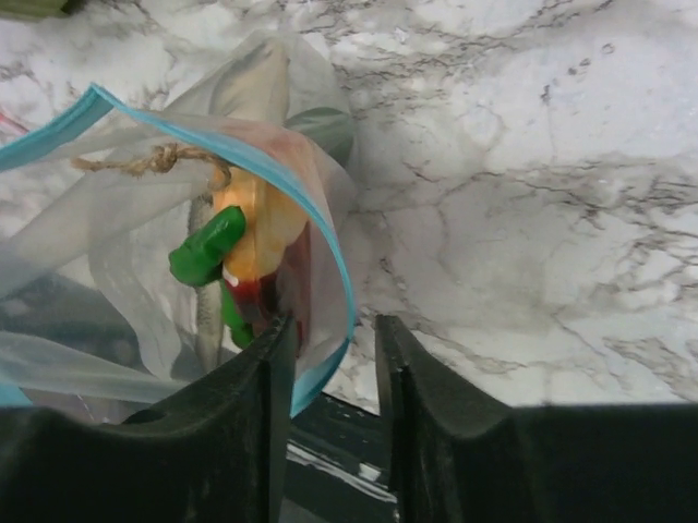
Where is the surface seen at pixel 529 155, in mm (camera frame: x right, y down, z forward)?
(106, -63, 275)

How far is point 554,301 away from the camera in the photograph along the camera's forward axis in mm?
285

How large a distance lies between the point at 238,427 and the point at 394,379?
0.036 metres

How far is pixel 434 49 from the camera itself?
290 mm

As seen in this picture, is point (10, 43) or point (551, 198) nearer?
point (551, 198)

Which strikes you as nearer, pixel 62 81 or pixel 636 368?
pixel 636 368

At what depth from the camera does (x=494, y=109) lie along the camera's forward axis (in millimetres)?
280

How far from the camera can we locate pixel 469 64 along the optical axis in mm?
281

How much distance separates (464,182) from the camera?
0.298 metres

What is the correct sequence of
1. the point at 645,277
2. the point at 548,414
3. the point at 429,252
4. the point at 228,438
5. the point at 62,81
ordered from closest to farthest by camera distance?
the point at 548,414, the point at 228,438, the point at 645,277, the point at 429,252, the point at 62,81

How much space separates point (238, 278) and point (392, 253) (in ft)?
0.636

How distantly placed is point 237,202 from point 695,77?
0.762 ft

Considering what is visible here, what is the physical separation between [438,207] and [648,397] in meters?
0.168

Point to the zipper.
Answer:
(329,245)

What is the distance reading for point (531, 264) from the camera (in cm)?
28.8

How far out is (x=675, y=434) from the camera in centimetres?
3.2

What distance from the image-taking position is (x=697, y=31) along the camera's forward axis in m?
0.224

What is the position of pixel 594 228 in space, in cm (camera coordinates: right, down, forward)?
(14.0, -1.9, 26.5)
